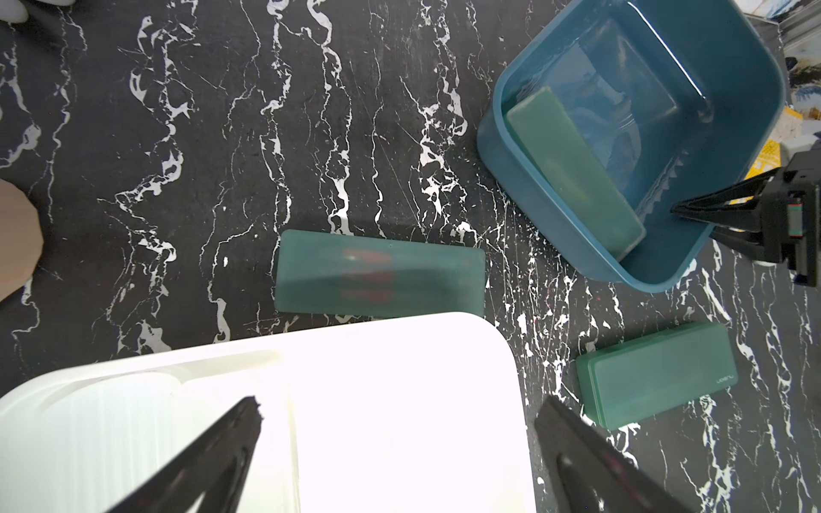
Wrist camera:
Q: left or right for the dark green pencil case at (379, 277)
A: left
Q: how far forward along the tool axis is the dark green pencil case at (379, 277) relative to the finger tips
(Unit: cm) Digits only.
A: 16.6
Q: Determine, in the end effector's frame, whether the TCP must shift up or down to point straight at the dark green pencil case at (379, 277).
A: down
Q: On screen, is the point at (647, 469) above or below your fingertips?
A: below
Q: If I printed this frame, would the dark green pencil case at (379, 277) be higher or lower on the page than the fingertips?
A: higher
